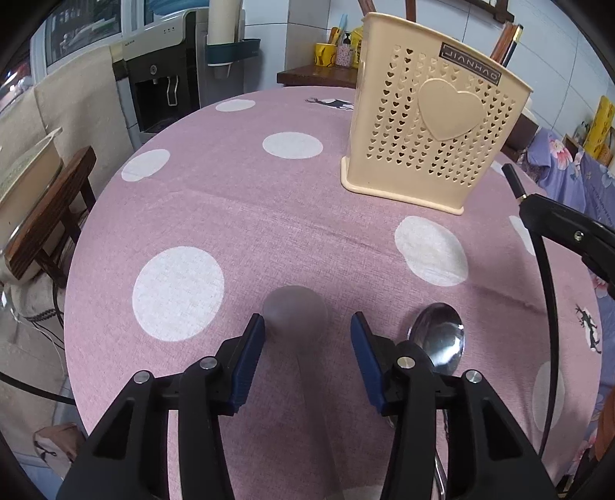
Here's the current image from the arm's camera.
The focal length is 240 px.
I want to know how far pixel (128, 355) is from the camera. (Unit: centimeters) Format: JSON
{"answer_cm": 10.4}
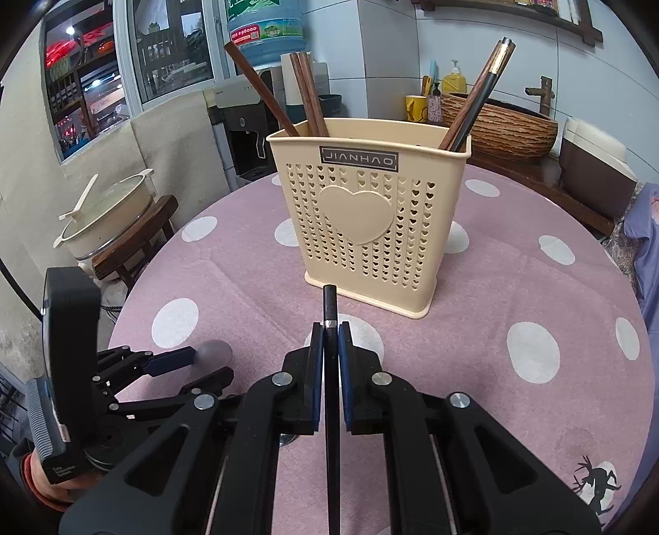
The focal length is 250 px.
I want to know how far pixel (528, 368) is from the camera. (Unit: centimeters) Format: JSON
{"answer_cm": 16.0}
